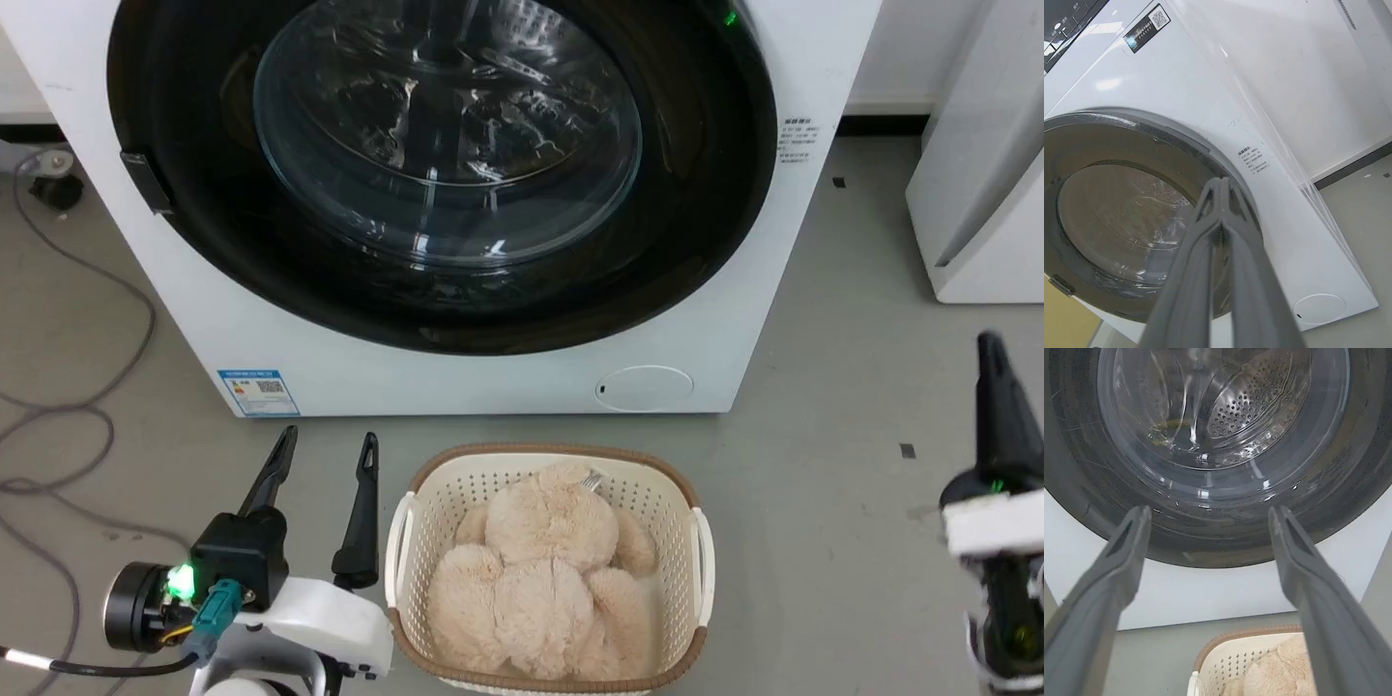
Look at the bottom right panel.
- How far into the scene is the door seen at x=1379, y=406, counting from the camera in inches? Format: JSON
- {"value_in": 13.8}
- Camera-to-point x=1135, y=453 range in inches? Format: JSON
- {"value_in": 16.2}
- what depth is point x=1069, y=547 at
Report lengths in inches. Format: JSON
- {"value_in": 18.8}
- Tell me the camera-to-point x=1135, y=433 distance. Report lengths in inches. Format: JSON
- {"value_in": 15.8}
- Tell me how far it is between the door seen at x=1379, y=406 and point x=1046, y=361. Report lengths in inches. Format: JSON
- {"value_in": 14.9}
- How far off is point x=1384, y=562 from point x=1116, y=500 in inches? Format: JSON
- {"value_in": 28.2}
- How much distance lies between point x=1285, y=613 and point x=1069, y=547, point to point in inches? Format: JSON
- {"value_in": 17.9}
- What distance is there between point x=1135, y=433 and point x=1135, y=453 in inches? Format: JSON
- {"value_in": 1.1}
